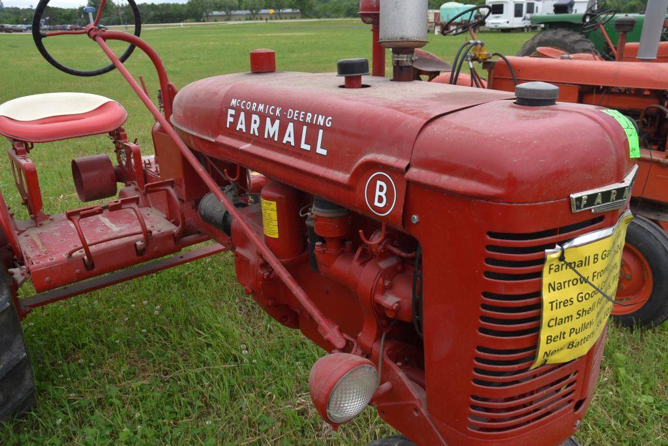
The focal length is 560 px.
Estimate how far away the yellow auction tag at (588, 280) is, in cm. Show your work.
Opposite edges: (630, 211), (531, 368)
True size ≈ 45.7 cm
Size in the image = √((630 - 531)² + (368 - 211)²) = 186 px
Depth = focal length · true size / size in the image = 560 · 45.7 / 186 = 137.6 cm
